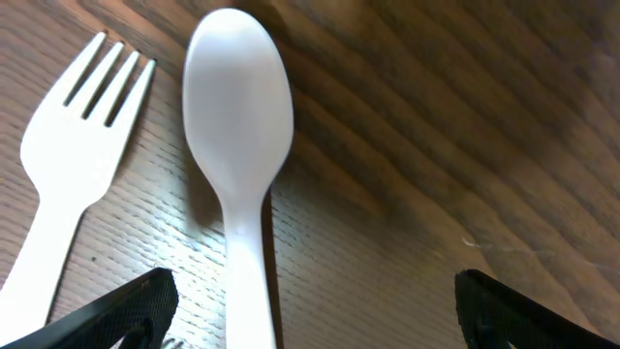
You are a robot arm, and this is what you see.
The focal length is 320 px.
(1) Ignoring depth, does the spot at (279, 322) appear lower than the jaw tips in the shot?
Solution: yes
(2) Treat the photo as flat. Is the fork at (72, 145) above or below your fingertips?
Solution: above
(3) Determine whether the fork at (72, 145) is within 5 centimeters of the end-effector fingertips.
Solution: no
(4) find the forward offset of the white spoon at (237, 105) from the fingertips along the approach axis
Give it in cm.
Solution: 2.6 centimeters
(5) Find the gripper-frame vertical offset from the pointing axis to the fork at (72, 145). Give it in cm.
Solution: 3.6 centimeters up
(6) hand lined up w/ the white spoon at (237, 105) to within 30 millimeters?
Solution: no
